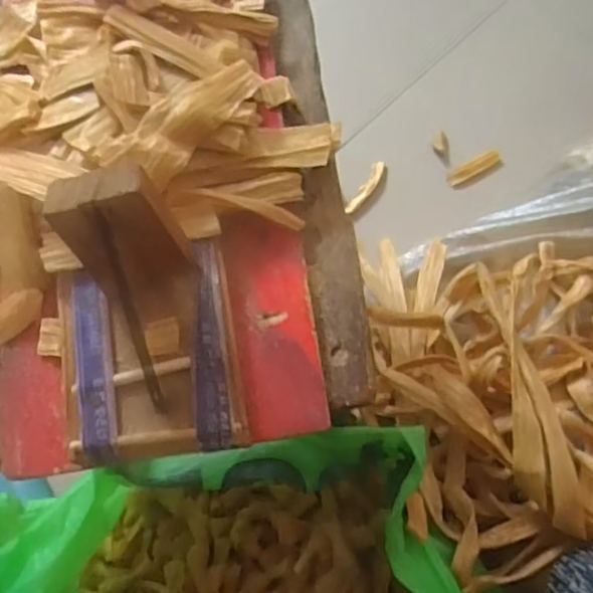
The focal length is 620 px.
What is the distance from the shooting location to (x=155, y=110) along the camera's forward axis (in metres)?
0.317

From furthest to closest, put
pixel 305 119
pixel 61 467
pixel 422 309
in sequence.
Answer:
1. pixel 422 309
2. pixel 305 119
3. pixel 61 467

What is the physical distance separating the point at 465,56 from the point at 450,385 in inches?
21.40

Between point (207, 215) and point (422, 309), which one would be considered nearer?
point (207, 215)

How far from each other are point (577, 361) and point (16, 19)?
1.727 feet

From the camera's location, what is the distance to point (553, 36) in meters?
0.909

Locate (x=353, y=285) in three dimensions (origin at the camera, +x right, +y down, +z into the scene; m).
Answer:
(0.032, -0.006, 0.350)

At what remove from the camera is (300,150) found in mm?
350

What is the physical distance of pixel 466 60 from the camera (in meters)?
0.880

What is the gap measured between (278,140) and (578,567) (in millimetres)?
436

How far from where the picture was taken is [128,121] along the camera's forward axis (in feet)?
1.040

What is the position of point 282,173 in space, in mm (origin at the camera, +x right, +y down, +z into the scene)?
(-8, -69, 349)

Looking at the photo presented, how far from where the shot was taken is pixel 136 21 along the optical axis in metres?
0.343

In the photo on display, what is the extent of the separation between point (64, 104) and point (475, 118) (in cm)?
65.7

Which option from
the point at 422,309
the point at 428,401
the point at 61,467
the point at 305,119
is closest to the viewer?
the point at 61,467

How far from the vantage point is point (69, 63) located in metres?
0.341

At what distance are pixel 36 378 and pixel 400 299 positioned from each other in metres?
0.395

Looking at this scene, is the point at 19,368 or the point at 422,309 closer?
the point at 19,368

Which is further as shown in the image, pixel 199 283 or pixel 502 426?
pixel 502 426

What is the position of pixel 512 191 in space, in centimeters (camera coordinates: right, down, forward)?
(28.6, -13.9, 82.7)

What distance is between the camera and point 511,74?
881 millimetres

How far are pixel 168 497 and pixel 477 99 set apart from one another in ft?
2.154

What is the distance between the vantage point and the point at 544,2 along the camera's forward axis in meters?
0.918
